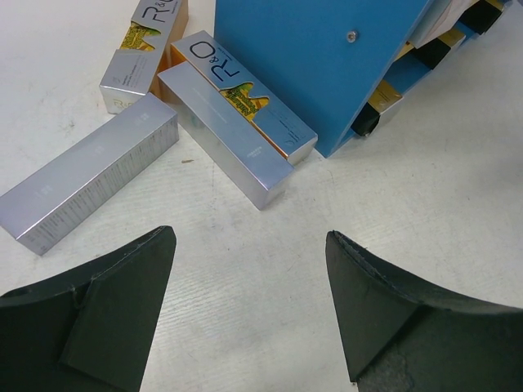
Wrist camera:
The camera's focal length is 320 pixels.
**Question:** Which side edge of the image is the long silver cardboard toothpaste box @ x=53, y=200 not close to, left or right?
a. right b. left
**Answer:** a.

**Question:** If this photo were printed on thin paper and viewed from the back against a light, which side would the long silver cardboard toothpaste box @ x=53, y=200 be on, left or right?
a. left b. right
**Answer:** b.

